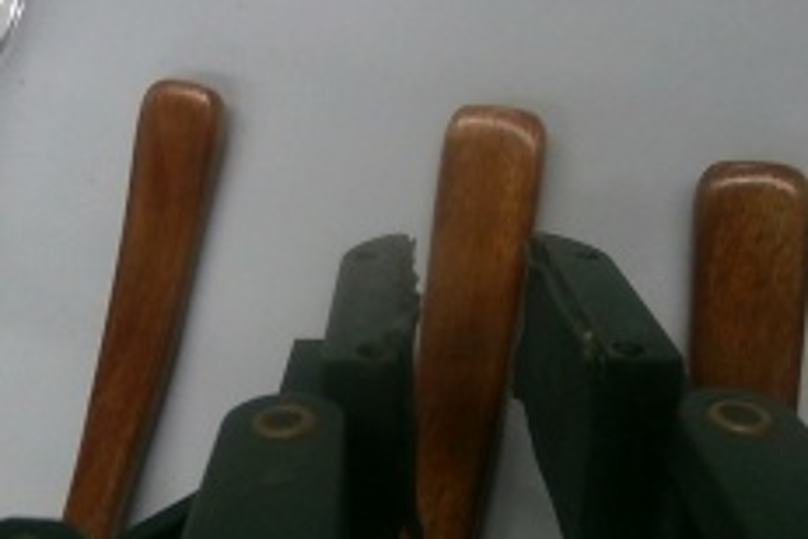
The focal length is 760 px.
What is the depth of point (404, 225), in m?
0.127
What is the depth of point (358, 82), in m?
0.132
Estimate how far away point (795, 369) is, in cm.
10.6
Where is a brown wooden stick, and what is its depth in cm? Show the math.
Location: (176, 134)
Edges: (111, 306), (179, 319)
Span in pixels = √((179 − 111)² + (319 − 306)²) = 69 px
True span ≈ 1.2 cm
Distance from the camera = focal length × true span ÷ span in pixels = 760 × 1.2 ÷ 69 = 13.2 cm
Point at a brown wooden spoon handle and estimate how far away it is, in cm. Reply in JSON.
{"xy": [753, 201], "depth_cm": 10.7}
